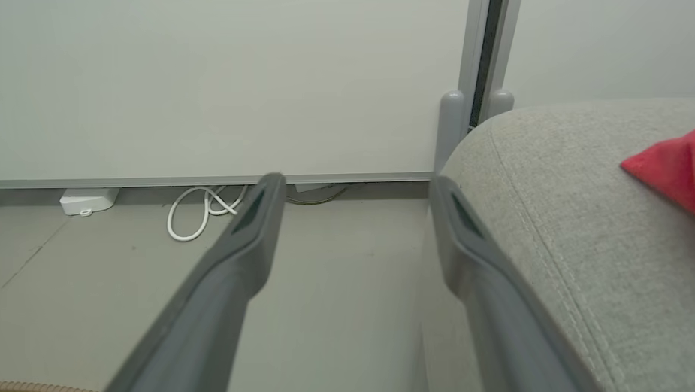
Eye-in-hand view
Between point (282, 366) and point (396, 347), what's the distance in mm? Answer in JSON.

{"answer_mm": 154}

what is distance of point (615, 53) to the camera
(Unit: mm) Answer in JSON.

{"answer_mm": 543}

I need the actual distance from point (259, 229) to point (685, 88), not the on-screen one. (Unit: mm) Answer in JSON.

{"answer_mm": 788}

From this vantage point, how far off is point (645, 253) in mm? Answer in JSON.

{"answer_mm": 166}

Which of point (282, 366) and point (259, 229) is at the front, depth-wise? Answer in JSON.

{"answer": "point (259, 229)"}

